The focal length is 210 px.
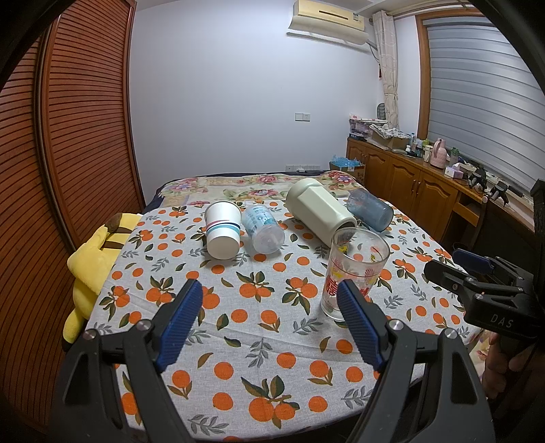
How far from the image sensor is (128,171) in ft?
3.259

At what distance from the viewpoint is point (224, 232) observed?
0.313 meters

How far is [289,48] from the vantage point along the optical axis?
159.5 centimetres

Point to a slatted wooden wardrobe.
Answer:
[68, 136]

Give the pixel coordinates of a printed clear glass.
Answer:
(354,269)

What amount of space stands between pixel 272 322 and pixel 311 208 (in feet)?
0.698

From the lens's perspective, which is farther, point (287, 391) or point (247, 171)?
point (247, 171)

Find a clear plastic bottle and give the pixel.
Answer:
[262,228]

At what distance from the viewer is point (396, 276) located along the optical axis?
30.3cm

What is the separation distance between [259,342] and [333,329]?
9.2 centimetres

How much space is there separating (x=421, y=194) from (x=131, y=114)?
110.62 inches

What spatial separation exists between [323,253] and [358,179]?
189.1 cm

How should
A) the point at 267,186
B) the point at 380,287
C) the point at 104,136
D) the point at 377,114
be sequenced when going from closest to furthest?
1. the point at 380,287
2. the point at 104,136
3. the point at 267,186
4. the point at 377,114

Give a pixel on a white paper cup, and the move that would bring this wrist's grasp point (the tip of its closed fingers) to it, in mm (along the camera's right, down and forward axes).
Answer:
[221, 228], offset (-74, -32, 185)

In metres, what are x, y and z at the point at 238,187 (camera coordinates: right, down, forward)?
(-0.207, -0.250, 1.314)

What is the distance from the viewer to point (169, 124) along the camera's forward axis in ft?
5.899

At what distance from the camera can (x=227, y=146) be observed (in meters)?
2.071

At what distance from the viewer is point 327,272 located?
0.737 feet

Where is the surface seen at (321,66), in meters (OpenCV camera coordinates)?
(0.552, -1.754, 1.752)

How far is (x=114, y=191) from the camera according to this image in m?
0.839

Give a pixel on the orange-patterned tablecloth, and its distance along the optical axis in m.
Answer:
(259,327), 0.230 m

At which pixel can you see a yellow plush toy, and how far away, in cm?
(95,262), 38.3 cm

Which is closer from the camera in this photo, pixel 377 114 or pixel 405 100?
pixel 405 100
